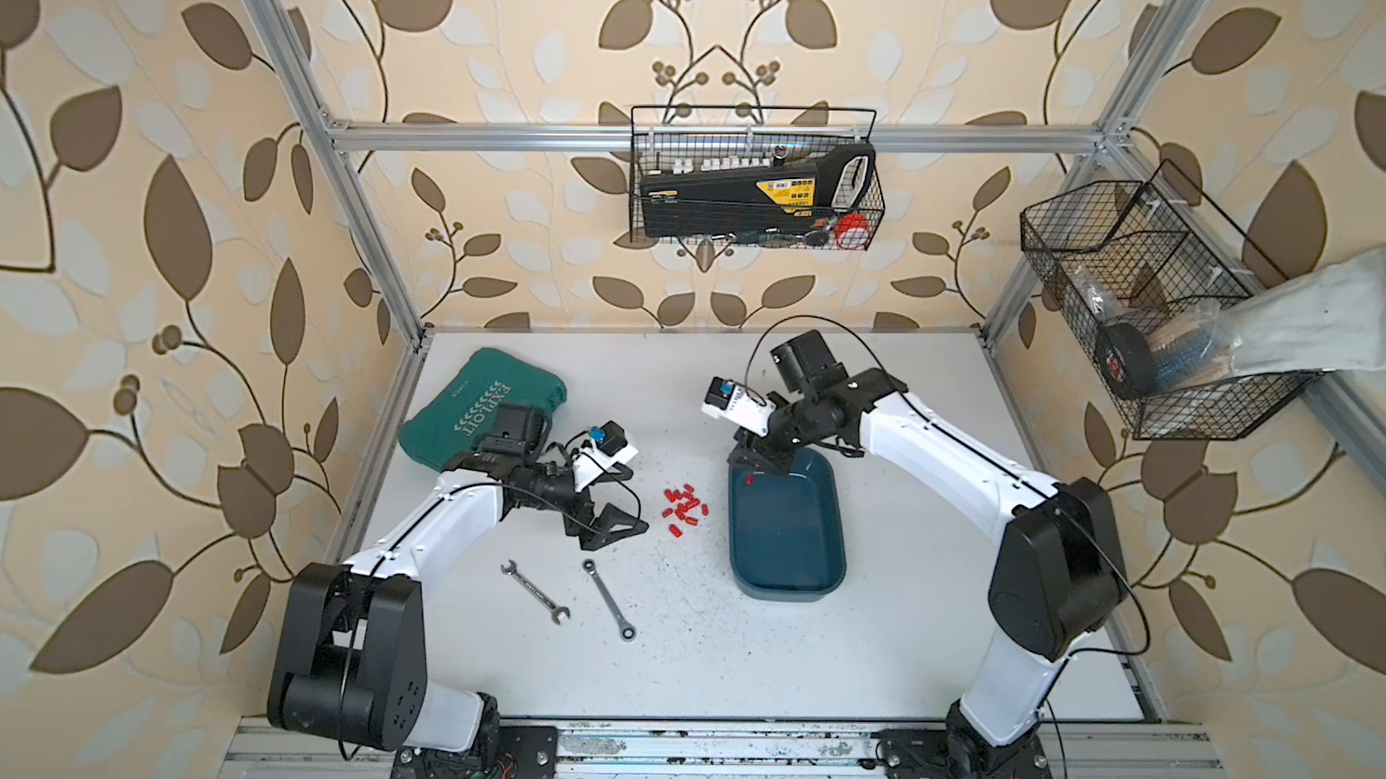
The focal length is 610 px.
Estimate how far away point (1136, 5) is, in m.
0.806
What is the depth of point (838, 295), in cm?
120.0
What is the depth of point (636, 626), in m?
0.870
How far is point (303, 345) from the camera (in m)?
0.911
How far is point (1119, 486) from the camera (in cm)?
93.5
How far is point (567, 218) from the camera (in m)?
1.058
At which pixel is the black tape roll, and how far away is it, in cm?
(1126, 359), 67.9 cm
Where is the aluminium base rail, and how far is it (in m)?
(599, 769), 0.756 m
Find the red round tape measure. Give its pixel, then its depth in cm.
(852, 229), 87.8 cm
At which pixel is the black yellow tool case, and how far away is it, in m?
(791, 195), 0.848 m
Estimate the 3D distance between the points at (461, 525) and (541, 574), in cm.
39.0
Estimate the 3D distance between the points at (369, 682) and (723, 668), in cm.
52.2
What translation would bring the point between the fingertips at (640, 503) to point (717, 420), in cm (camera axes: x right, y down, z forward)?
10.2, -11.4, -3.4
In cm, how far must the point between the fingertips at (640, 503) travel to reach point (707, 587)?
18.4
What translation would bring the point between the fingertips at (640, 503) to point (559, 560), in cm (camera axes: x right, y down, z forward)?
-12.7, 10.6, 9.8
